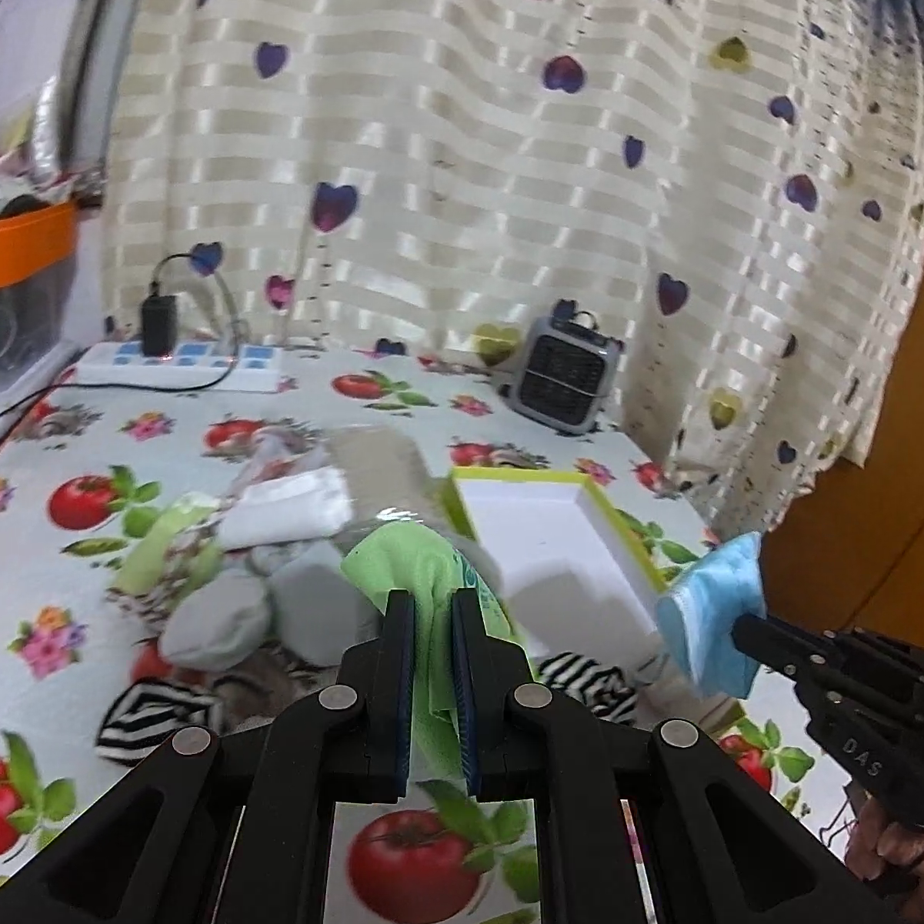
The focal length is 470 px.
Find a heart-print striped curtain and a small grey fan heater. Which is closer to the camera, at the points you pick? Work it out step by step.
Heart-print striped curtain: at (505, 151), depth ≈ 51.2 cm
Small grey fan heater: at (562, 378), depth ≈ 56.4 cm
Depths: 51.2 < 56.4
Closer: heart-print striped curtain
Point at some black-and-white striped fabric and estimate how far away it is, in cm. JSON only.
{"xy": [151, 716], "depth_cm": 19.2}
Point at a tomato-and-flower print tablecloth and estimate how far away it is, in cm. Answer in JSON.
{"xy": [66, 574], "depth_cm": 26.1}
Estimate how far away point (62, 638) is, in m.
0.22
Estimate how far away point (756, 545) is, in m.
0.19
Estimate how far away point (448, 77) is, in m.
0.41
